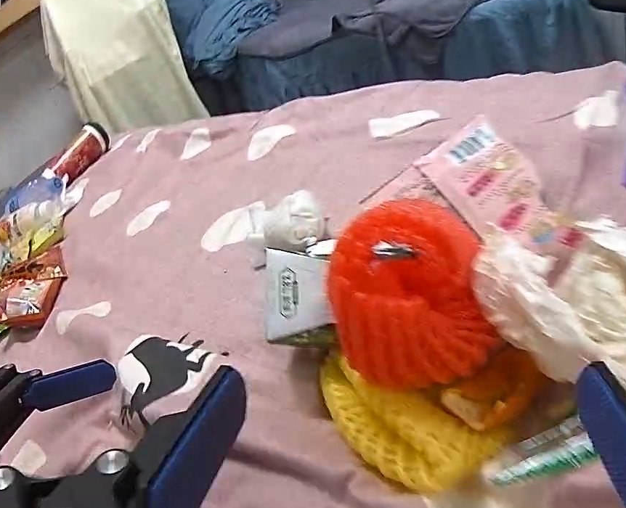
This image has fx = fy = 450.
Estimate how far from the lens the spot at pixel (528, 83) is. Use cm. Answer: 36.9
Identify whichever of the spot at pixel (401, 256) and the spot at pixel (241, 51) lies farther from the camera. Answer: spot at pixel (241, 51)
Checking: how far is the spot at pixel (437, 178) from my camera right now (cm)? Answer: 28.4
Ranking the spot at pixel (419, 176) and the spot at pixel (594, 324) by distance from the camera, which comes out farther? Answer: spot at pixel (419, 176)
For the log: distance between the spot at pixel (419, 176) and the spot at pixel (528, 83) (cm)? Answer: 18.5
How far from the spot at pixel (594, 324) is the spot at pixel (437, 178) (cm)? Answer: 15.0
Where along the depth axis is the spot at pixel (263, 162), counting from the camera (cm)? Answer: 51.1
